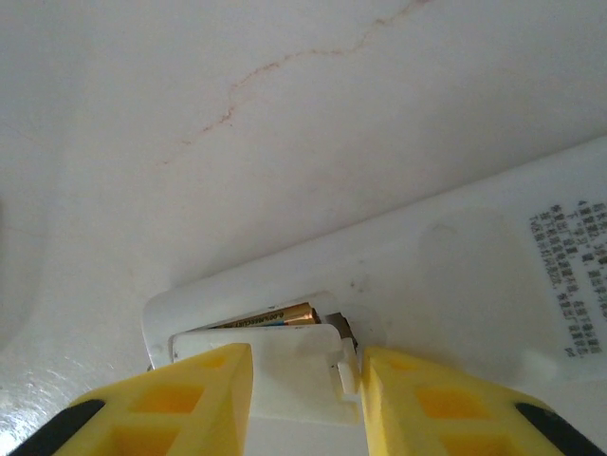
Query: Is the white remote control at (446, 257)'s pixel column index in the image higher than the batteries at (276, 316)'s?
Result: yes
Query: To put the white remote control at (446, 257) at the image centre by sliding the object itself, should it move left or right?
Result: left
